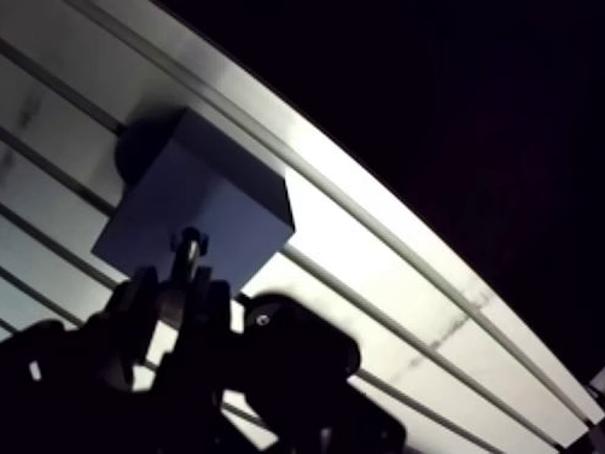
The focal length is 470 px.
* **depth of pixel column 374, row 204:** 29.9 cm
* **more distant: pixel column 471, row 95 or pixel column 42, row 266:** pixel column 471, row 95
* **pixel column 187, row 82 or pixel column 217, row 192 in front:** pixel column 217, row 192
